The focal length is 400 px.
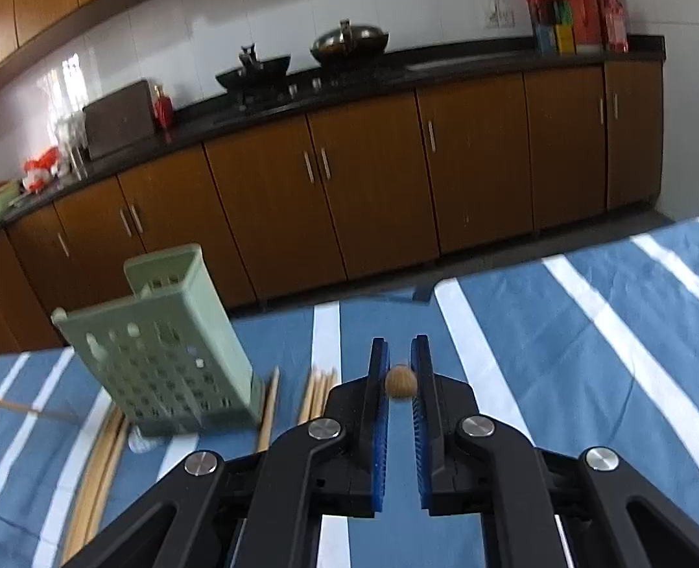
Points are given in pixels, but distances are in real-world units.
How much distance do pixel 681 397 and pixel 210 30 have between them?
2025mm

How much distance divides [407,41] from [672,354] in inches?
70.95

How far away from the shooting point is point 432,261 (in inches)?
64.36

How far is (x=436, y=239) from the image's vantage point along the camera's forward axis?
1522 mm

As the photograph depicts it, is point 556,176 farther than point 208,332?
Yes

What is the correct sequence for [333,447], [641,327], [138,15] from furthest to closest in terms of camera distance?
1. [138,15]
2. [641,327]
3. [333,447]

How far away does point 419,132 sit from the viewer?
1.295 m

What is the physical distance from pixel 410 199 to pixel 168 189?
0.895 metres

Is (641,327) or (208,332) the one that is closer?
(208,332)

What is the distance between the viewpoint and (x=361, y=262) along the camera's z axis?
154.9 centimetres

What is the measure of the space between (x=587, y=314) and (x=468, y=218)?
1213 mm

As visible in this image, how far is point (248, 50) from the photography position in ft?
4.047

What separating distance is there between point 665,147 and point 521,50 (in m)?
0.859

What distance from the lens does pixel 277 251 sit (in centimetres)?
149.7

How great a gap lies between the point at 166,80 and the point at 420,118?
126.3cm

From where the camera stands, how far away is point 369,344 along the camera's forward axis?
37.2 cm

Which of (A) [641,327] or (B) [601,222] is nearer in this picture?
(A) [641,327]

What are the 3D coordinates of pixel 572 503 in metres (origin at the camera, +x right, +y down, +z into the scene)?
(0.042, 0.045, 0.062)

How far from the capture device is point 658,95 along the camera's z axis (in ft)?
3.966

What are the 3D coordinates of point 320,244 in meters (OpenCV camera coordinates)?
(-0.109, -0.146, 1.497)

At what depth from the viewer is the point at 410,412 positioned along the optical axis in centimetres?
29.3

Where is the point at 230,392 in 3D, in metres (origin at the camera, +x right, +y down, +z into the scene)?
(-0.094, 0.085, 0.296)

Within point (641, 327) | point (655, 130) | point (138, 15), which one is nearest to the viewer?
point (641, 327)
